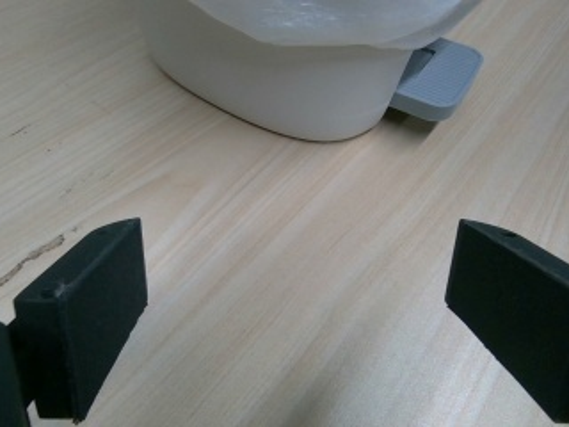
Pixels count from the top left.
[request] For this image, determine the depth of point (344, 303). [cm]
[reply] That's 16.9 centimetres.
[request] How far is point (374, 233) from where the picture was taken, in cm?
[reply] I'd say 19.2 centimetres.
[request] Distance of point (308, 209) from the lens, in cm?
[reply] 19.7 centimetres from the camera.
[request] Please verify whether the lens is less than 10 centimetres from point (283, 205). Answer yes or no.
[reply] no
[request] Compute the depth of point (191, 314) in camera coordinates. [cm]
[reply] 16.0 centimetres from the camera.
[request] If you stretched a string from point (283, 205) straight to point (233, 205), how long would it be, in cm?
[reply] I'd say 2.5 centimetres.
